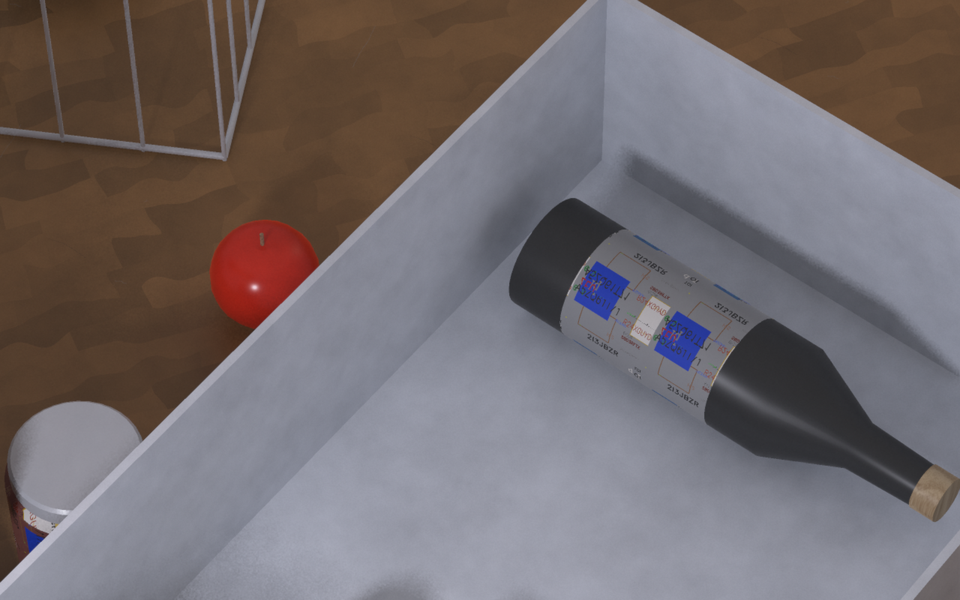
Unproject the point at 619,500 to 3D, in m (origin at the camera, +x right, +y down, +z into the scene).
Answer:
(0.084, 0.122, 2.360)

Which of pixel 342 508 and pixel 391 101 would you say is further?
pixel 391 101

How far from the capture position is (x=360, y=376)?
2.375m

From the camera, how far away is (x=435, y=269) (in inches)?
93.88

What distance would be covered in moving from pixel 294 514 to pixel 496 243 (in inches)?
8.79

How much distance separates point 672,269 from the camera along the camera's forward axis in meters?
2.371

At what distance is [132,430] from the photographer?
2.266 m

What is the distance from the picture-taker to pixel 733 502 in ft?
7.737

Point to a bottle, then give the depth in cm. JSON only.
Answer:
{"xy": [710, 353], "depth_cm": 233.7}

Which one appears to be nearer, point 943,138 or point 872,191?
point 872,191

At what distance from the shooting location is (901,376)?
2412 millimetres

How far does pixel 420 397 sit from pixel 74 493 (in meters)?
0.262

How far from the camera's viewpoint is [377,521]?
7.715ft

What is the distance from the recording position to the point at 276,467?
2343 millimetres

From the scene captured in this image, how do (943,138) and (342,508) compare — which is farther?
(943,138)

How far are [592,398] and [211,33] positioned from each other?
328 millimetres

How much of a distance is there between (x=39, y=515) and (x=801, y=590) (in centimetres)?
45.5

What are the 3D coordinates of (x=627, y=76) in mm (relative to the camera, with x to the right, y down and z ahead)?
(92, -139, 2429)
